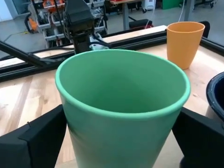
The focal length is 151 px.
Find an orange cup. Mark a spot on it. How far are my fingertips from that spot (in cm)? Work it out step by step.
Where the fingertips would meet: at (117, 110), depth ≈ 10.9 cm
Orange cup: at (185, 42), depth ≈ 33.4 cm
Forward = object depth - fingertip depth = 33.4 - 10.9 = 22.5 cm
Right of the fingertips ≈ 17.2 cm
Down from the fingertips ≈ -11.3 cm
Distance = sqrt(forward^2 + right^2 + down^2) = sqrt(22.5^2 + 17.2^2 + (-11.3)^2) = 30.5 cm
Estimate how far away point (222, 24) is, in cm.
270.2
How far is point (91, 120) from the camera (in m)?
0.065
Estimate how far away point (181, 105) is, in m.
0.069
